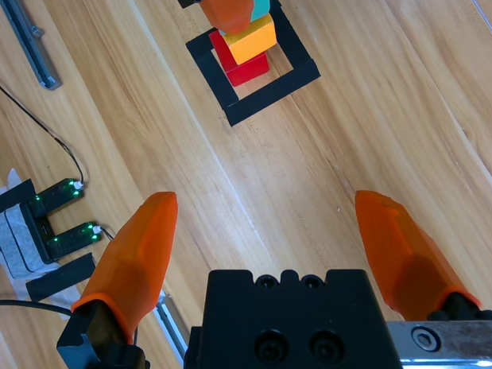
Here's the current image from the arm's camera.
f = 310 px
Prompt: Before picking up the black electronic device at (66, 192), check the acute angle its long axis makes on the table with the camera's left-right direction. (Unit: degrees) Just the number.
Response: 26

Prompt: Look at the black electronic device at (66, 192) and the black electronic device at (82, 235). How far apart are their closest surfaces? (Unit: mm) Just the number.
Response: 25

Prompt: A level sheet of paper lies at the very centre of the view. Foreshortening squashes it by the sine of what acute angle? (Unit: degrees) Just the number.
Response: 81

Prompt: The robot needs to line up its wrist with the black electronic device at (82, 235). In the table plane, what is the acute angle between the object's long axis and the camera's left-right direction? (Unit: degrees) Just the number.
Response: 24

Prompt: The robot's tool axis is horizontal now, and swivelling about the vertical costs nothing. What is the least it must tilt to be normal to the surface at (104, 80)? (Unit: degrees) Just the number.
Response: 90

